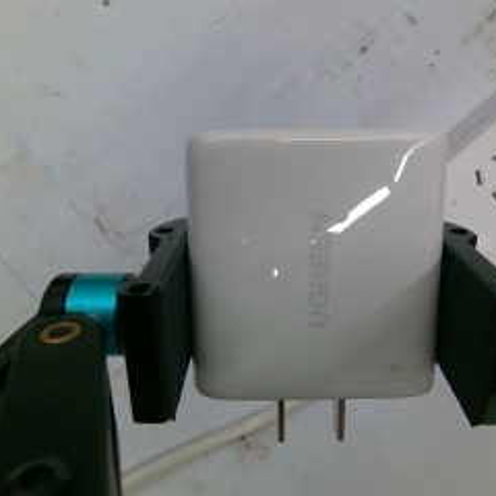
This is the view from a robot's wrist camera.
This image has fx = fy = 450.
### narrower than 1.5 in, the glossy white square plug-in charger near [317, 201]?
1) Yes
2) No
2

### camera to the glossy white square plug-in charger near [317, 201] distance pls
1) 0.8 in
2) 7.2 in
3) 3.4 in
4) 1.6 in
3

